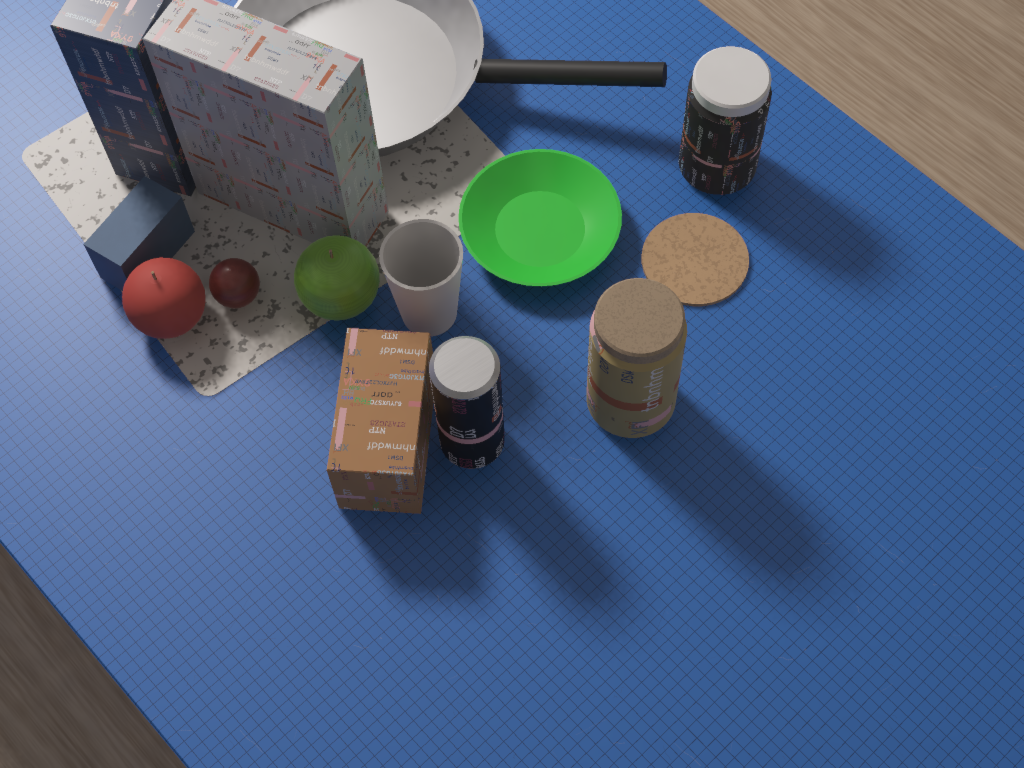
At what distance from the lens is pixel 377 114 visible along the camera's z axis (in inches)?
54.49

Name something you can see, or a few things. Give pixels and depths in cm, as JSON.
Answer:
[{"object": "plate", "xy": [540, 217], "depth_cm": 132.9}, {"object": "box", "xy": [123, 87], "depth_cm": 122.8}]

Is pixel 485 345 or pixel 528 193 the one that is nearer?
pixel 485 345

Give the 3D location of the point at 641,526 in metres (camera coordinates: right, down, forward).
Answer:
(0.103, 0.113, 1.200)

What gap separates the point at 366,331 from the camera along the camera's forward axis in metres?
1.198

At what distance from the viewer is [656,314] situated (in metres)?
1.125

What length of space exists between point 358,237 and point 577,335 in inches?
8.11

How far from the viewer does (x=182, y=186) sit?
4.397 feet

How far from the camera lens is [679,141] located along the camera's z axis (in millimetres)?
1369

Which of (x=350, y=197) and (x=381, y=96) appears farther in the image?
(x=381, y=96)

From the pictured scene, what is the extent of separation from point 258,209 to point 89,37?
0.701 ft

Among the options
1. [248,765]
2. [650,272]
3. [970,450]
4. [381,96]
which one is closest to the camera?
[248,765]

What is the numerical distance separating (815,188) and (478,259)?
1.019 ft

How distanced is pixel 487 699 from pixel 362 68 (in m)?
0.490

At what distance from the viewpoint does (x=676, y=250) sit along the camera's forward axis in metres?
1.312

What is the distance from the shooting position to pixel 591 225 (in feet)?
4.332

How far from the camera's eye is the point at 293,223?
1.312 m

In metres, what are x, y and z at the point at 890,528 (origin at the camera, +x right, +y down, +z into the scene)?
(0.299, 0.114, 1.195)
